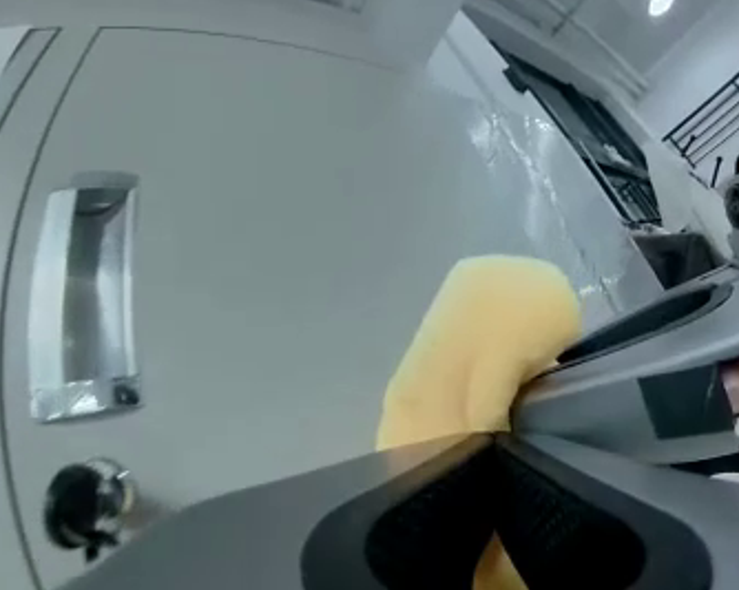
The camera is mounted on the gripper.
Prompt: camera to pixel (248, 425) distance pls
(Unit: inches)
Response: Pixel (248, 425) sits about 5.3 inches away.

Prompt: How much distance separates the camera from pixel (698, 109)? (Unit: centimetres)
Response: Roughly 324.3 centimetres.

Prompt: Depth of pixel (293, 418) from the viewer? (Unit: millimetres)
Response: Somewhere near 142 millimetres.

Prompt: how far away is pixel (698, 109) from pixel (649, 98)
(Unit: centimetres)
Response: roughly 94.8 centimetres

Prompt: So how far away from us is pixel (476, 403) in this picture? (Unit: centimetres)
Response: Roughly 9.4 centimetres.

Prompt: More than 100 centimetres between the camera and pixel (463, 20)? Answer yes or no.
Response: Yes

